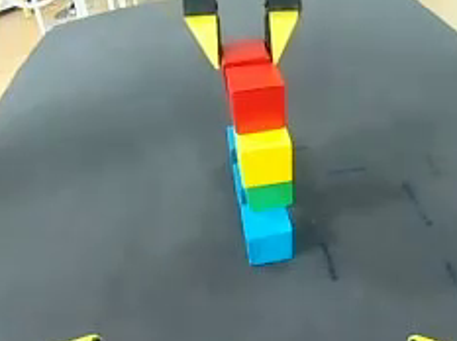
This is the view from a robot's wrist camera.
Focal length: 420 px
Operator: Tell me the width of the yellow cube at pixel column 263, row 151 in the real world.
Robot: ~2.9 cm
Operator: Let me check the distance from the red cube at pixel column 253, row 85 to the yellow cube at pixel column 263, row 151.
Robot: ~3.8 cm
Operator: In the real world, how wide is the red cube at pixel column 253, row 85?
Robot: ~3.1 cm
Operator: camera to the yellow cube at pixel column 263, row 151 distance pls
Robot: ~23.4 cm
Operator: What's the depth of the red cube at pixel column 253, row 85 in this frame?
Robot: ~22.1 cm
